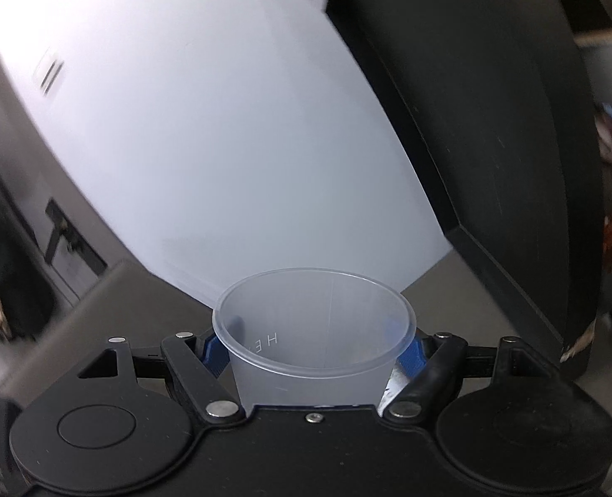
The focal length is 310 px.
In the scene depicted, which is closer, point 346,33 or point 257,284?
point 257,284

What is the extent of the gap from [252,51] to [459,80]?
0.327 m

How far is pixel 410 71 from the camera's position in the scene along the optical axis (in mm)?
311

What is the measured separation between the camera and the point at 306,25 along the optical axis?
38.0 cm

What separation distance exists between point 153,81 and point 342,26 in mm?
319

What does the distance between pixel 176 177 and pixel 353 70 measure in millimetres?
340

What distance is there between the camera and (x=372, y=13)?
0.292 metres

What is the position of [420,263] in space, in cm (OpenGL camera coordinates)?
(20.3, -2.7, -52.6)

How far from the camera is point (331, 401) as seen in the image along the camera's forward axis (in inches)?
3.84

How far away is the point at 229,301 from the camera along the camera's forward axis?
12.6 centimetres

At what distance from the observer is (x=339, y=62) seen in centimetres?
40.2

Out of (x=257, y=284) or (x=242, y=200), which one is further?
(x=242, y=200)

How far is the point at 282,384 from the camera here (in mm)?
96

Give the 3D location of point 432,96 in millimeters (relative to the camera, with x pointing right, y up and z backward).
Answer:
(141, 171, -299)

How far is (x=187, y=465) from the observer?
4.1 cm

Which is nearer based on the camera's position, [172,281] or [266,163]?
[266,163]

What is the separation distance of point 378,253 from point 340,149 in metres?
0.187

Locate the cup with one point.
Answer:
(314, 336)
